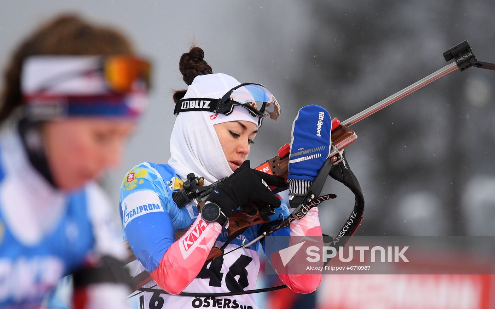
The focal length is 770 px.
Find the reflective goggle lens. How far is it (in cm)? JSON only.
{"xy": [257, 100], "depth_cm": 210.1}
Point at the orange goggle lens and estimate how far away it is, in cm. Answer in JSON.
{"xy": [126, 72], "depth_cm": 118.3}
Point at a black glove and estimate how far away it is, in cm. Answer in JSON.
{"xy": [246, 189], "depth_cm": 187.4}
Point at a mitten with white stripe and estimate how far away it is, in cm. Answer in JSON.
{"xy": [308, 147], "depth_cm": 198.7}
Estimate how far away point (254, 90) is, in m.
2.113
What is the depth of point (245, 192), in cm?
187.3
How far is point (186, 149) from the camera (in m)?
2.076
